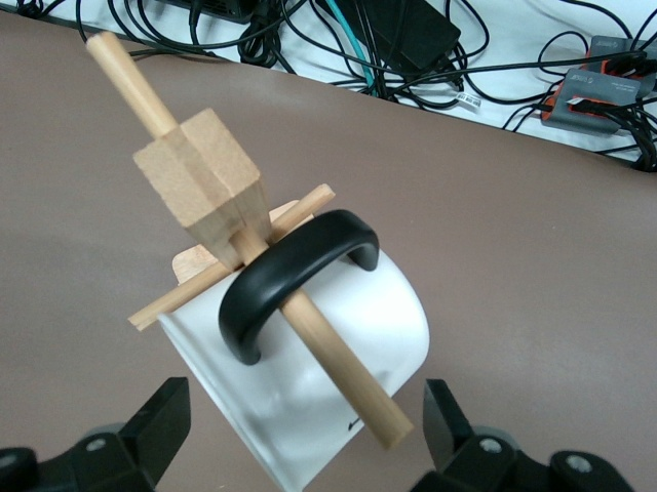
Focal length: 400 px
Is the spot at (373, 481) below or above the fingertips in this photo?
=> below
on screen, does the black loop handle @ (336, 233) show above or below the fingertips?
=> above
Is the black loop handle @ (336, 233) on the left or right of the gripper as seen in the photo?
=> right
